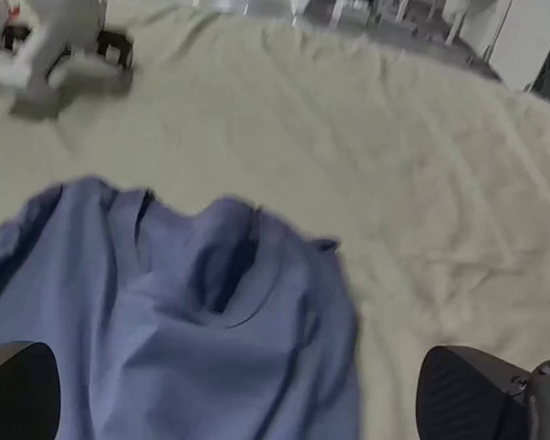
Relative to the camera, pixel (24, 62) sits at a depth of 35.1 centimeters.
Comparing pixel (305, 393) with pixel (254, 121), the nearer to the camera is pixel (305, 393).
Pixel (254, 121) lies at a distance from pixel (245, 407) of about 35.6 centimeters.
